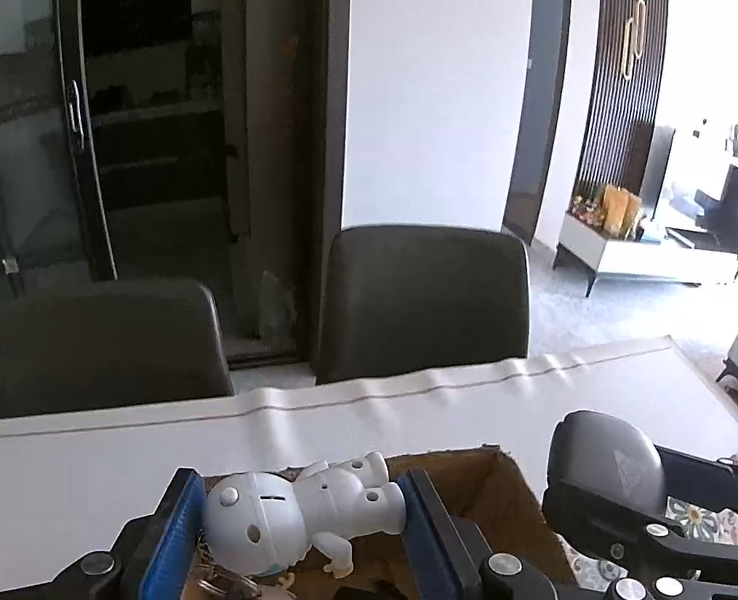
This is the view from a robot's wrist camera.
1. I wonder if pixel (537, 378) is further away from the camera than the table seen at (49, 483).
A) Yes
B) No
A
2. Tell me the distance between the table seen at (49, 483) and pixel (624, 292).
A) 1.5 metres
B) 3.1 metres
B
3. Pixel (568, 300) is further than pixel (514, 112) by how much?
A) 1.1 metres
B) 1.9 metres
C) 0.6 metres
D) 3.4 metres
A
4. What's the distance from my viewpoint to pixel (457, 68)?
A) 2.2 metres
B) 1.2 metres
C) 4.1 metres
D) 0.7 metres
B
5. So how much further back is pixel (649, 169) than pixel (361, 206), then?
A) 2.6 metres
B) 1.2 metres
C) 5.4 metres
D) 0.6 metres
B
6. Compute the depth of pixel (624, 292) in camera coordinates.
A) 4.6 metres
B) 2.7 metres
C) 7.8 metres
B
